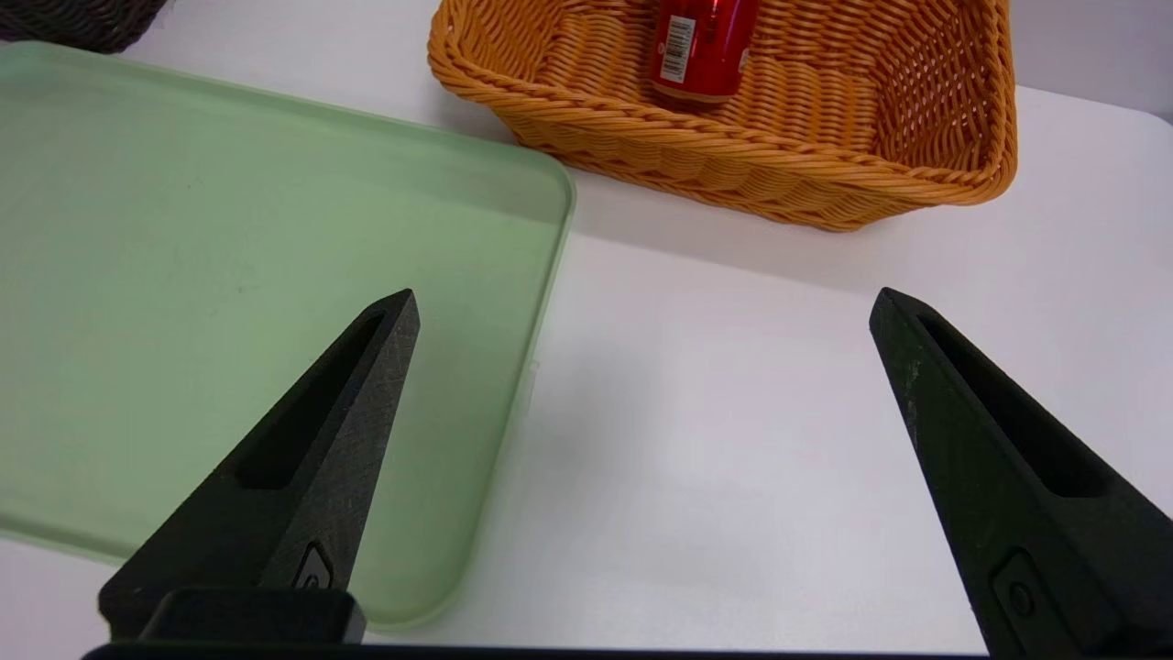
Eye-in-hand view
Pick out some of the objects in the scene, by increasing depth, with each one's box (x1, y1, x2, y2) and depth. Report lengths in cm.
1. green tray: [0, 43, 574, 629]; 33.3 cm
2. red can: [651, 0, 760, 103]; 34.2 cm
3. brown wicker basket: [429, 0, 1016, 231]; 39.4 cm

